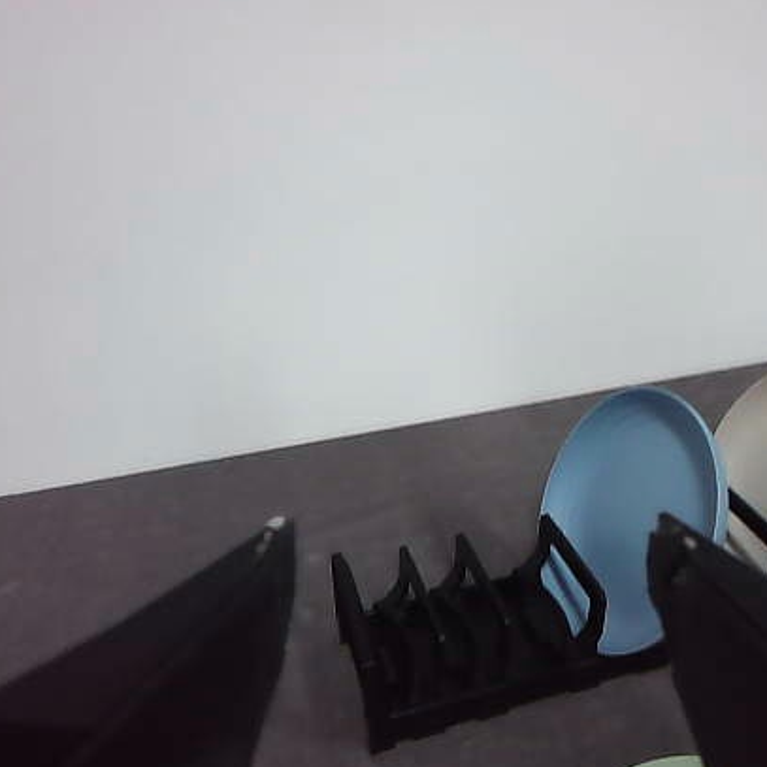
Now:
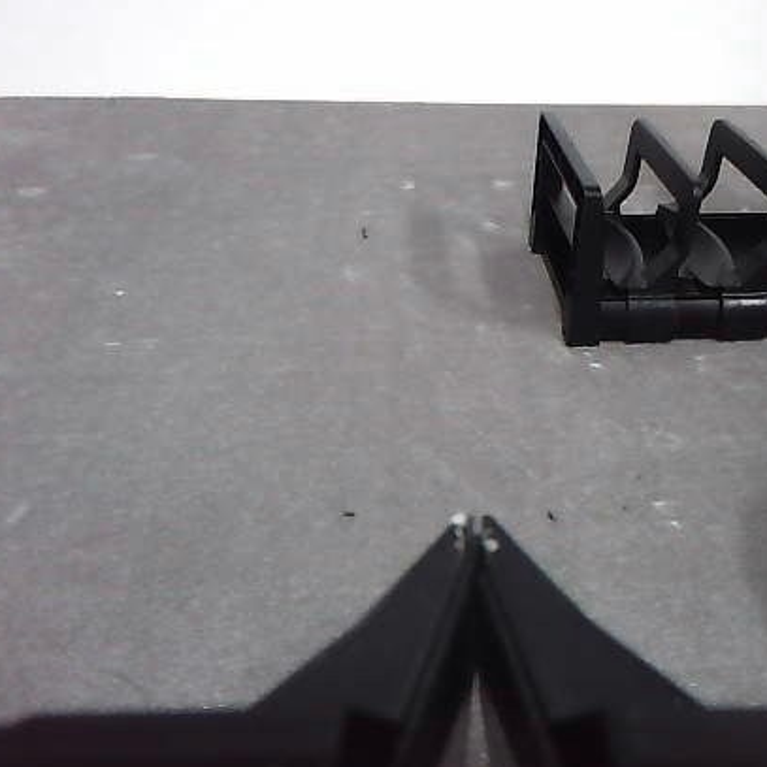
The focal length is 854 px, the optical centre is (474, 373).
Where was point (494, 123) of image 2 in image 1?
[304, 472]
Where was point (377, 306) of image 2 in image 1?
hidden
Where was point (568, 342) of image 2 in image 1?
[372, 750]
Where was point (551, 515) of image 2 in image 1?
out of view
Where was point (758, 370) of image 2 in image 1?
[505, 748]
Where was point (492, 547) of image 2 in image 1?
on the gripper
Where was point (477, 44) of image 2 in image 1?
[279, 404]
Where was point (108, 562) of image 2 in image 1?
out of view
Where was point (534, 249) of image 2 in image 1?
[342, 642]
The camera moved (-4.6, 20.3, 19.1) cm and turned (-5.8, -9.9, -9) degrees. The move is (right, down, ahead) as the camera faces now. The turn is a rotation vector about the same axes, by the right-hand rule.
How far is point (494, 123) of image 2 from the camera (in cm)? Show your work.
In image 1: (304, 472)
Lens distortion: small
Corrected for the turn = (304, 472) rotated by (5.8, 9.9, 9) degrees = (447, 369)
Parallax in y = 369 - 123 = 246 px
Pixels from centre = 369 - 373 = -4 px
Depth = (focal length * move down - pixels from centre * move ahead) / parallax = (854 * 20.3 - (-4) * 19.1) / 246 = (17336.2 - (-76.4)) / 246 = 17412.6 / 246 = 70.8 cm
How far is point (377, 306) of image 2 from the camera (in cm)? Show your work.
In image 1: hidden, so can't triangulate
Depth by eye ≈ 43.5 cm
